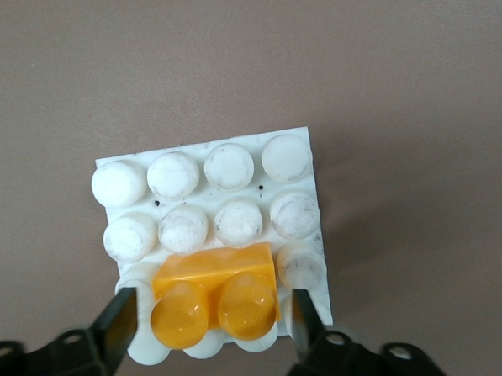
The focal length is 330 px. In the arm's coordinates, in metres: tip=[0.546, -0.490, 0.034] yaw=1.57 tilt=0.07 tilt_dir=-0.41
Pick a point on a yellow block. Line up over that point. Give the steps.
Yellow block: pixel (217, 288)
Going straight down, the gripper lands at: (215, 301)
Offset right in the picture ≈ 0.001 m
Offset up in the picture ≈ 0.009 m
Picture right, in the arm's axes = (cos(yaw), sin(yaw)) = (cos(1.57), sin(1.57)) = (0.001, 1.000)
Picture up, in the arm's axes = (-sin(yaw), cos(yaw)) = (-1.000, 0.001)
Move = offset right × picture right + offset up × picture up = 0.001 × (0.001, 1.000) + 0.009 × (-1.000, 0.001) = (-0.009, 0.001) m
New position = tip + move = (0.546, -0.490) + (-0.009, 0.001) = (0.537, -0.489) m
Distance to move = √((-0.009)² + 0.001²) = 0.009 m
Lined up already (within 0.02 m)? 0.009 < 0.02, so yes
